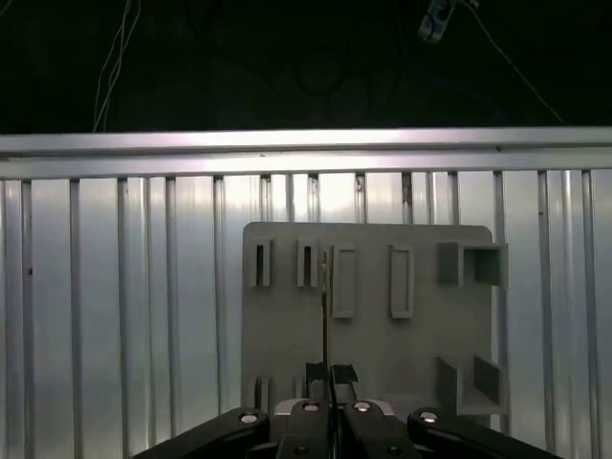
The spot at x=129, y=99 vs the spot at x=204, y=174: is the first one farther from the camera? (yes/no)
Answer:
yes
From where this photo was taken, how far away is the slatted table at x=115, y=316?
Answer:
31.1 cm
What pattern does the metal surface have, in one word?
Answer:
Ribbed
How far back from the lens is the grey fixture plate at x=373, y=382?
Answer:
30.9 cm
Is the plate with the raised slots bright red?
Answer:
No, it's grey.
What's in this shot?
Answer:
A black gripper holds a thin, upright stick-like piece in front of a grey plate with raised slots and brackets, which sits on a ribbed metal surface with a dark area and some loose cables beyond it.
